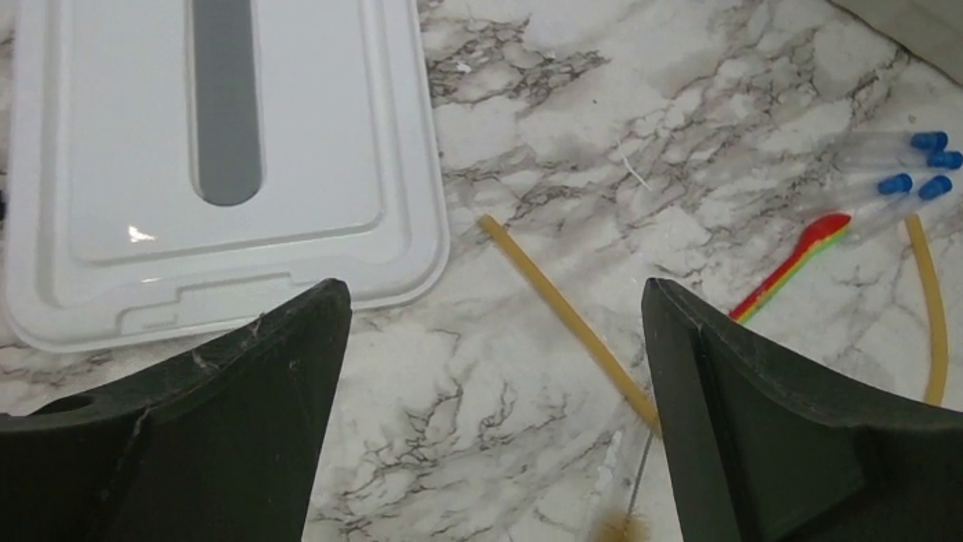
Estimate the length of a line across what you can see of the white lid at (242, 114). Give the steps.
Physical size ≈ 21.2 cm
Edge pixels: (14, 114), (430, 114)
Apparent size = 430 - 14 = 416 px
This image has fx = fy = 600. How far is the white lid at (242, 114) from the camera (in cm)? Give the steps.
Distance from the camera = focal length · physical size / apparent size = 600 · 21.2 / 416 = 30.6 cm
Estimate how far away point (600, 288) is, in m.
0.335
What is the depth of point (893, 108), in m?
0.394
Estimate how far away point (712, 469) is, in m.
0.099
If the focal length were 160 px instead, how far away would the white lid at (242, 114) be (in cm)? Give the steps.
Distance from the camera = focal length · physical size / apparent size = 160 · 21.2 / 416 = 8.2 cm
